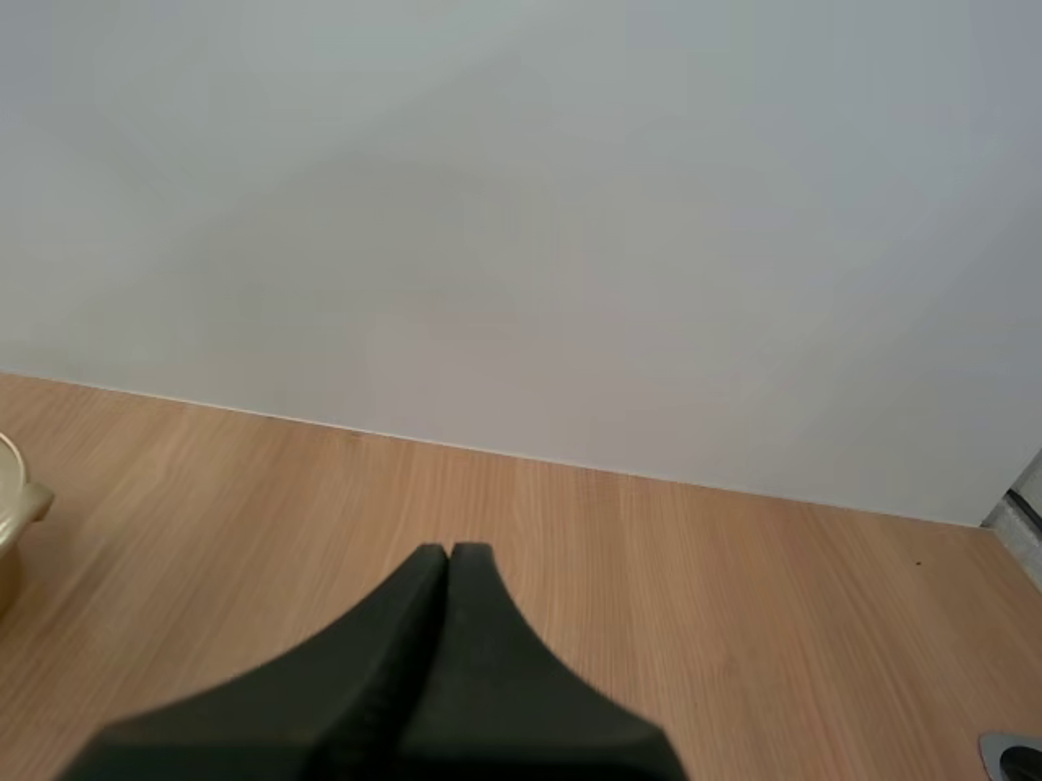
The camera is 0.33m above the table.
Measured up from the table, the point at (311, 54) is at 0.27m.
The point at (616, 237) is 0.19m above the table.
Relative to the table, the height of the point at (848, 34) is 0.33m.
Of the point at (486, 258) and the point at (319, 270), the point at (486, 258) is higher.
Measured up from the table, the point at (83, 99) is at 0.22m.
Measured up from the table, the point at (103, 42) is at 0.25m.
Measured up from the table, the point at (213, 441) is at 0.00m.
